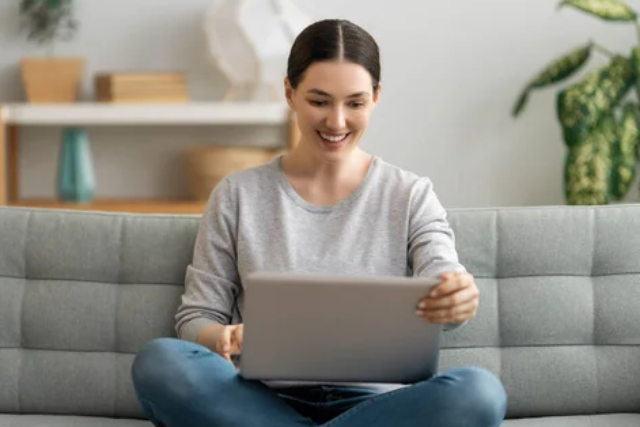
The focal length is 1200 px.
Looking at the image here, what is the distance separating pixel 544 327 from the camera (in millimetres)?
2278

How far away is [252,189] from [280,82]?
1945 millimetres

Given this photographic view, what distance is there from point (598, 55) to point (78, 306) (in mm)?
2446

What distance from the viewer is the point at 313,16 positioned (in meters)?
4.15

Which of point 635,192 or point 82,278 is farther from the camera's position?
point 635,192

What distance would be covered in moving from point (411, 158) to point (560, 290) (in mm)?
1948

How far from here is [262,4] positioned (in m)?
4.04

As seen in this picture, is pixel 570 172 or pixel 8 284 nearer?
pixel 8 284

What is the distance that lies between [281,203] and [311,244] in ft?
0.32

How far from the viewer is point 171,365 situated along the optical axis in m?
1.94

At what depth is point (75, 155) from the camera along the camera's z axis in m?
4.05

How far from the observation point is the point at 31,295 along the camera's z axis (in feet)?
7.57

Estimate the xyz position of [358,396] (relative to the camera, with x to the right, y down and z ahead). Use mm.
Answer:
(65, 310, 2037)

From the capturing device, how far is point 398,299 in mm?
1798

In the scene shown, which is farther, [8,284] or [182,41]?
[182,41]

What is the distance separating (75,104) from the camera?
397 cm

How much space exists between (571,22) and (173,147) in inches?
57.3

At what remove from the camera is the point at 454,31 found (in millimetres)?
4169

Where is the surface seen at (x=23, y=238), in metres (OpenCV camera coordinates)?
(-0.58, 0.05, 2.32)

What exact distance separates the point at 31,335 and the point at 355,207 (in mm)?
672

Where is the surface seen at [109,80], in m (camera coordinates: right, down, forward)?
(-0.70, -0.44, 3.97)
